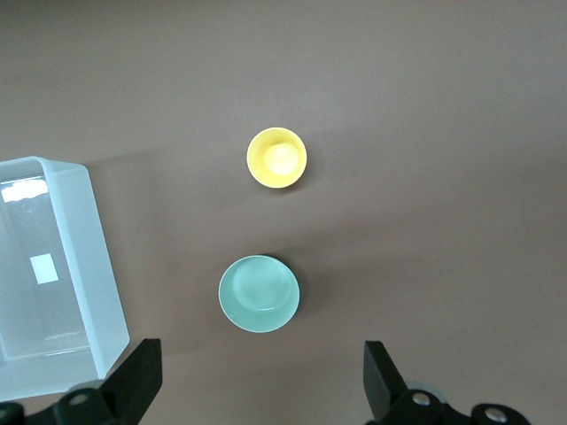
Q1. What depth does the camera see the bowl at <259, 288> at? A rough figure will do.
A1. 55 cm

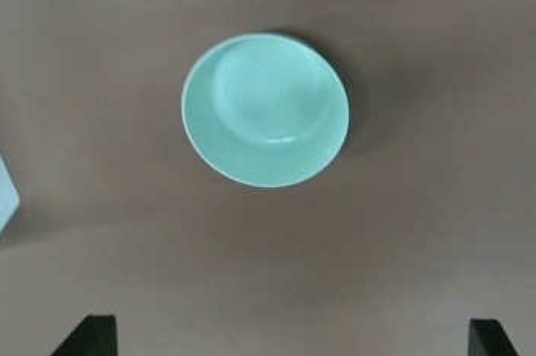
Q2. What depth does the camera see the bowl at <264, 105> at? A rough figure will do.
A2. 47 cm

